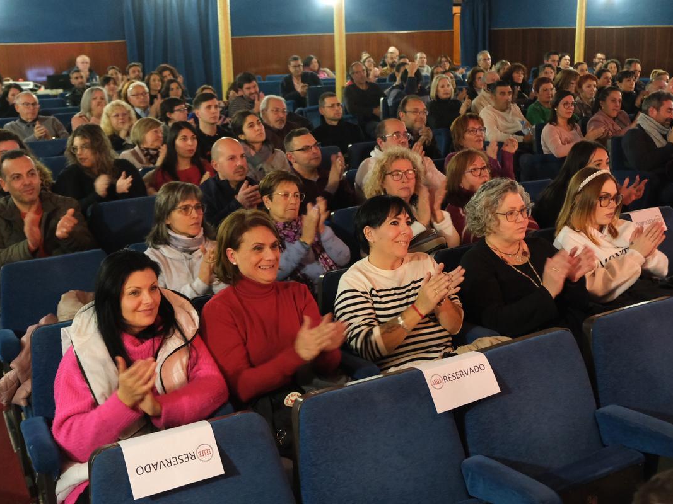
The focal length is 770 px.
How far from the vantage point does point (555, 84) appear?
24.2ft

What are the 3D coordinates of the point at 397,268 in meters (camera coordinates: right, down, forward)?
(0.21, 0.06, 2.62)

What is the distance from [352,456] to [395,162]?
1971 mm

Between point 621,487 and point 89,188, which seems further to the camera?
point 89,188

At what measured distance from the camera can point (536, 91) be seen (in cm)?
704

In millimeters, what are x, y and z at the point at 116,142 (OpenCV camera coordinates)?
(-1514, -757, 5309)

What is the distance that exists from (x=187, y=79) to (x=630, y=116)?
7224 millimetres

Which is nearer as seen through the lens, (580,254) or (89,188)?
(580,254)

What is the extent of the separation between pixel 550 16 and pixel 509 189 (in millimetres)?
13039

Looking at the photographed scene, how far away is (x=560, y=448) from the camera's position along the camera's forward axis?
6.36 feet

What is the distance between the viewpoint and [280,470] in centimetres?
161

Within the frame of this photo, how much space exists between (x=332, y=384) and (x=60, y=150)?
4.08 metres

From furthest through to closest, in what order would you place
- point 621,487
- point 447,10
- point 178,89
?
point 447,10, point 178,89, point 621,487

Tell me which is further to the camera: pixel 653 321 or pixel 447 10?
pixel 447 10

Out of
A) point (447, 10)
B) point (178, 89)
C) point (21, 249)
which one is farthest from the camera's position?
point (447, 10)

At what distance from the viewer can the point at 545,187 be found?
417cm

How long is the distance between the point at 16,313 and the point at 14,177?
772mm

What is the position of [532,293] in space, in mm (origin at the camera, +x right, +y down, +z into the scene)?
(675, 142, 2628)

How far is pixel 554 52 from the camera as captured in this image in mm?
14109

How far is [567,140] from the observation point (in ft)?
18.4

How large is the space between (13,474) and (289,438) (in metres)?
1.19

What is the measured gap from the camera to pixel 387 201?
262cm

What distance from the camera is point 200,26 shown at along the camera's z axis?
12.1 metres
